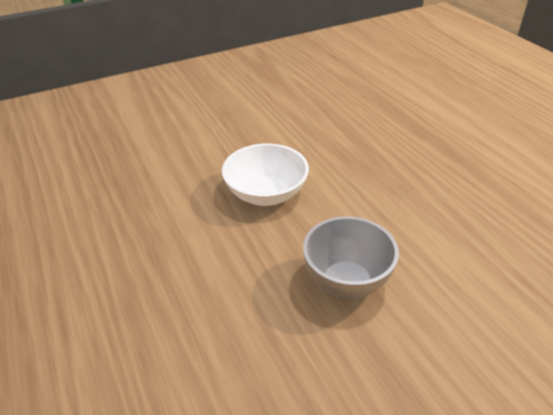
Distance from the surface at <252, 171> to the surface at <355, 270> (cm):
21.1
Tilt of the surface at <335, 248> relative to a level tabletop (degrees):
59
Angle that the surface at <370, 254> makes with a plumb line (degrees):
31
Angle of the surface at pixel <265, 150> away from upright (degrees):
18
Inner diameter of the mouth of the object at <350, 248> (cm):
9.0
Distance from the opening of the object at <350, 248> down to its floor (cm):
4.7
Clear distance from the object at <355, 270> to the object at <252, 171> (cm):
7.6
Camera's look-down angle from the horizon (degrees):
41
